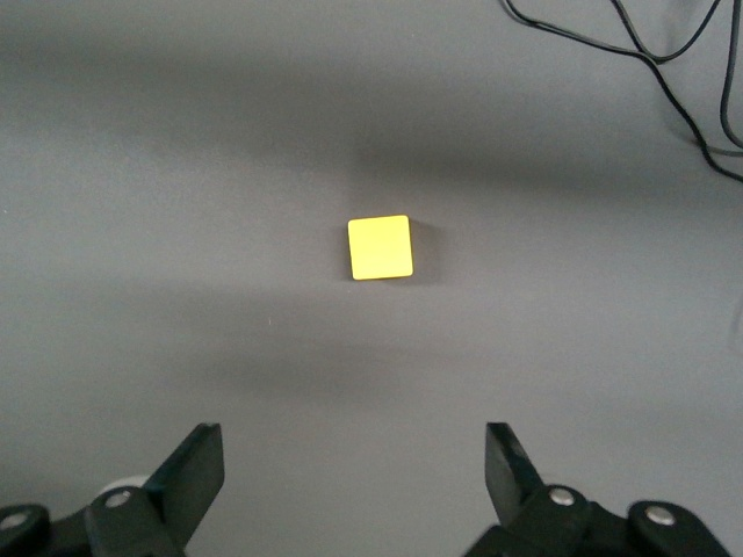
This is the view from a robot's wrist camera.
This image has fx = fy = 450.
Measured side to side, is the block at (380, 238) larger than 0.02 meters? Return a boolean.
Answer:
True
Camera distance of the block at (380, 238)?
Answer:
Roughly 373 millimeters from the viewpoint.
